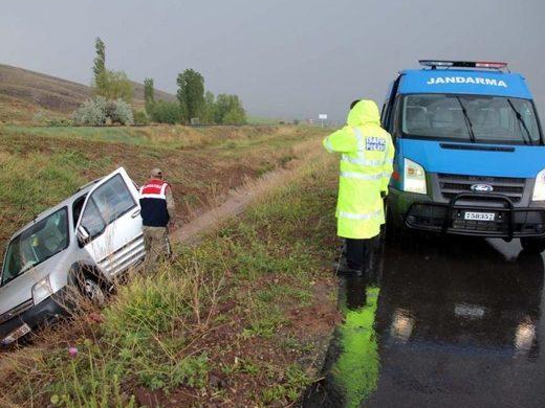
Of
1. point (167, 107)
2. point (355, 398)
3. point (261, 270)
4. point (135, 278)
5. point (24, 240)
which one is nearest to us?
point (355, 398)

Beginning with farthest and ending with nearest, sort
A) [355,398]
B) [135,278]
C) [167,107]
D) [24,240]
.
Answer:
[167,107]
[24,240]
[135,278]
[355,398]

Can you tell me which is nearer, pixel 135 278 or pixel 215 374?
pixel 215 374

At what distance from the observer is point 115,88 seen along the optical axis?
160 feet

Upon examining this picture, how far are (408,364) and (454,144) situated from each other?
3.55 meters

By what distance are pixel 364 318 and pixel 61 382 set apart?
279 centimetres

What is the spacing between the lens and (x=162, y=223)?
704cm

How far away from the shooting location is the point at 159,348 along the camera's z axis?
3671 mm

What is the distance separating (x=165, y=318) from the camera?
4.05m

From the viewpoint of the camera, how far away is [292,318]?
4.24 m

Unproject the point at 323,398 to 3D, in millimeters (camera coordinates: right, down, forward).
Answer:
(359, 1381, 3223)

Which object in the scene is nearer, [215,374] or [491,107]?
[215,374]

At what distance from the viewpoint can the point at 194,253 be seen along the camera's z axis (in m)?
6.17

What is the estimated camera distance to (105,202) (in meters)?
6.97

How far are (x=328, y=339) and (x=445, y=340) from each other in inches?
42.5

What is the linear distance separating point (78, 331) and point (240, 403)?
2294 mm

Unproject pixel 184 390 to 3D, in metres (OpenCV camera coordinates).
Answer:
(-0.62, 1.32, 3.15)

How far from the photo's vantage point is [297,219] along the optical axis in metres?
8.22

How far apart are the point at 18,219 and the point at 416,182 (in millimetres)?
8610

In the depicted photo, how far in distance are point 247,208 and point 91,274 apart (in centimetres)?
515

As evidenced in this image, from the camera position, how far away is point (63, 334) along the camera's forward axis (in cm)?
462

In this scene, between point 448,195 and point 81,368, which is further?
point 448,195

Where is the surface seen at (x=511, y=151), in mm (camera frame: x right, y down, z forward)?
(3164, -699, 6163)
